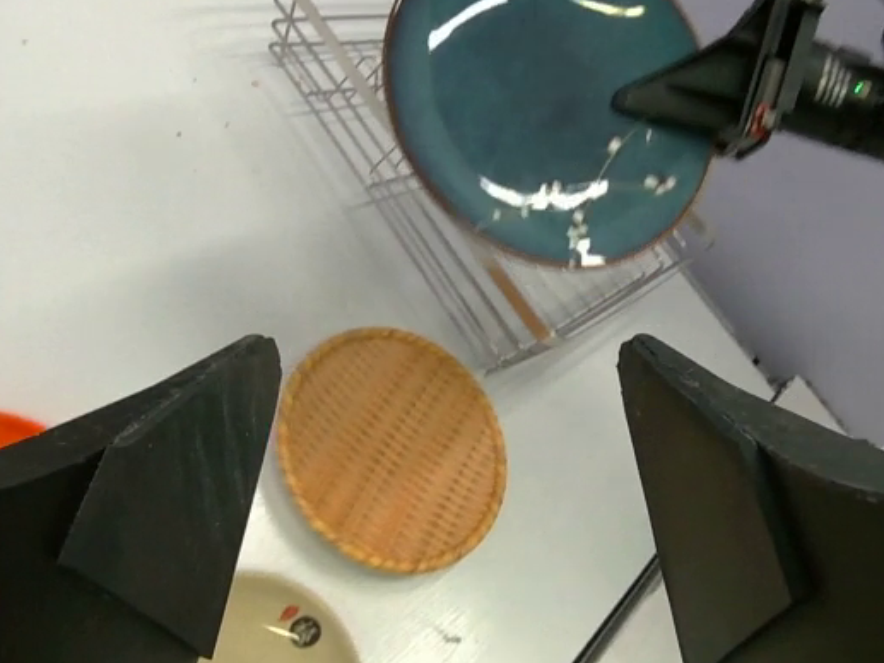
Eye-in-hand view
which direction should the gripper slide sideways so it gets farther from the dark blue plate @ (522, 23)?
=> left
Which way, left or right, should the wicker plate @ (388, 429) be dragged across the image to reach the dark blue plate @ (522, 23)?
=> right
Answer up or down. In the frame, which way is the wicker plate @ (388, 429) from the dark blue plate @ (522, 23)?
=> down
